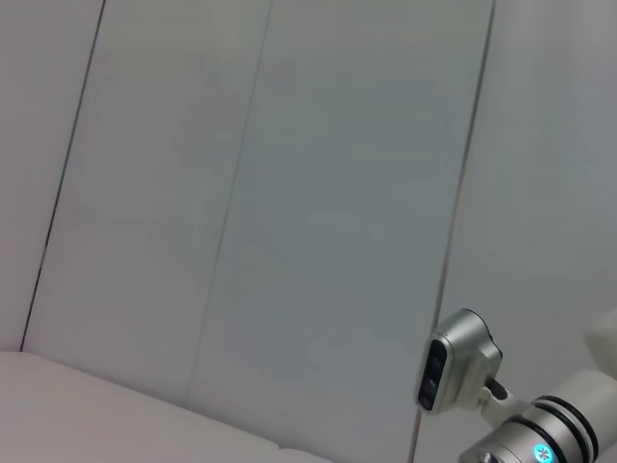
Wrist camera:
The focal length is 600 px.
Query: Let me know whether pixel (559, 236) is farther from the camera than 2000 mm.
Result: nope
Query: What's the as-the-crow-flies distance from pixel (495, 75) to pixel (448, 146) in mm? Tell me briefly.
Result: In the real scene, pixel (495, 75) and pixel (448, 146) are separated by 118 mm, point to point.
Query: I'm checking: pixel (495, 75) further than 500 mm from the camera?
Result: yep
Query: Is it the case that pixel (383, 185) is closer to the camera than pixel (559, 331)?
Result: nope
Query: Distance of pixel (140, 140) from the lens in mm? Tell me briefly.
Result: Pixel (140, 140) sits 1135 mm from the camera.
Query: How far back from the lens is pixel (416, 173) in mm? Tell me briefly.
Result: Pixel (416, 173) is at a depth of 893 mm.
